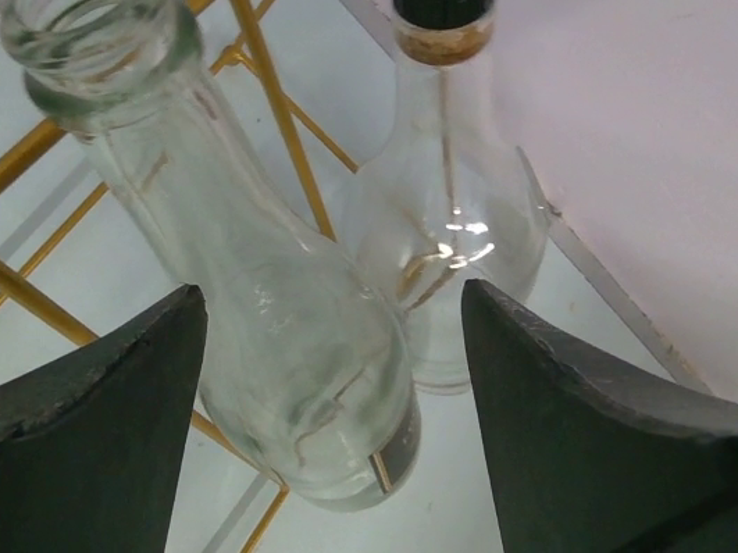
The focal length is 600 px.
I'd like the distance from the camera to the bottle located at [328, 435]. Somewhere near 20.4cm.
